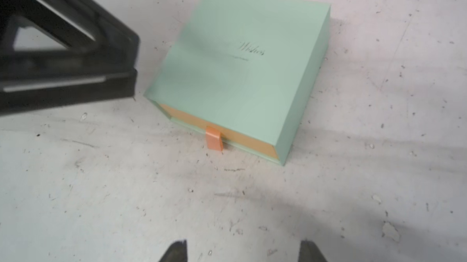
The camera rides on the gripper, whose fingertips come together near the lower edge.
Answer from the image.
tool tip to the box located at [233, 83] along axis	86 millimetres
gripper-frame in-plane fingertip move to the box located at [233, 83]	9 millimetres to the left, 28 millimetres up
